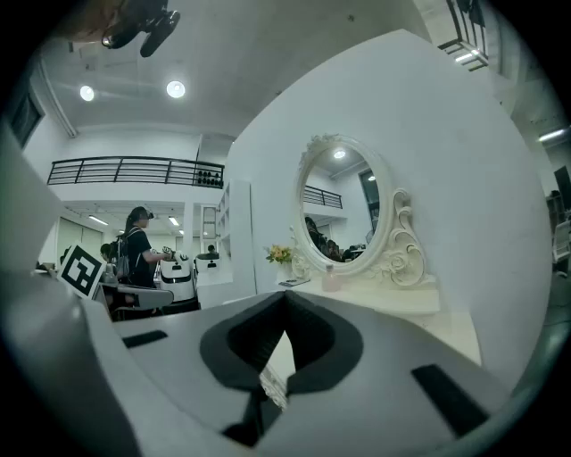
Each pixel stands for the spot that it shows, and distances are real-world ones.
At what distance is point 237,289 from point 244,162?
1.700 metres

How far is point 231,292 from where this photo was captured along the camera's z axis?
1222 millimetres

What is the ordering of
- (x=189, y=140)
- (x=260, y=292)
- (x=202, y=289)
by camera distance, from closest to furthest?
(x=202, y=289) → (x=260, y=292) → (x=189, y=140)

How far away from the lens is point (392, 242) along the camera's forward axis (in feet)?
1.226

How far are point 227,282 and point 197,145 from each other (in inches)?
185.77

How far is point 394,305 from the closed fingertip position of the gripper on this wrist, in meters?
0.382

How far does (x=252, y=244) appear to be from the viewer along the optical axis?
1.453 m

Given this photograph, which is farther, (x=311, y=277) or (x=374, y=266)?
(x=311, y=277)

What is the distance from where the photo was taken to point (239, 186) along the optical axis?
149.6 cm

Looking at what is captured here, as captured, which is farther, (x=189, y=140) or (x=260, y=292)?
(x=189, y=140)

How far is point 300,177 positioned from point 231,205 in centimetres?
92.9

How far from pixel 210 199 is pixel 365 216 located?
3.537 m

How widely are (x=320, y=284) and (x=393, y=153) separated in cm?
61.1

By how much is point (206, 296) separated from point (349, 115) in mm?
1666

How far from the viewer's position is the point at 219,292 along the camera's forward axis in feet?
3.793

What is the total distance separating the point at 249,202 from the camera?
1531 mm

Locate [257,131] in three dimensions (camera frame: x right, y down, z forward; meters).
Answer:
(-0.353, -1.221, 1.489)

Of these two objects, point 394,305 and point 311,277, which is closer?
point 394,305

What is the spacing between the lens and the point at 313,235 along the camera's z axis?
727 mm

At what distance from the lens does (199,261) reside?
2213 millimetres

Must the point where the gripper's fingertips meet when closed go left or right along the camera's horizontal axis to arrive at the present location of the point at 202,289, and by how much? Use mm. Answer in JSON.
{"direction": "left", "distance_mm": 758}

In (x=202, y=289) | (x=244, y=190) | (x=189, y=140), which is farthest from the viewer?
(x=189, y=140)

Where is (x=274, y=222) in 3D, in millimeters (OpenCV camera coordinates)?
(-87, -38, 1073)

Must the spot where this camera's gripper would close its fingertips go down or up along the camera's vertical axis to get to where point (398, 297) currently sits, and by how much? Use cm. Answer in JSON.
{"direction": "down", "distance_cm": 15.5}

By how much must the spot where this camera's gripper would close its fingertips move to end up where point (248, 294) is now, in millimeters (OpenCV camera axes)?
(-381, 653, 1209)

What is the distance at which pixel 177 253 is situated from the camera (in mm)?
2022

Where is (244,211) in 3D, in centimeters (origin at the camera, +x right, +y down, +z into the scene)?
(-46.3, -18.4, 147.4)
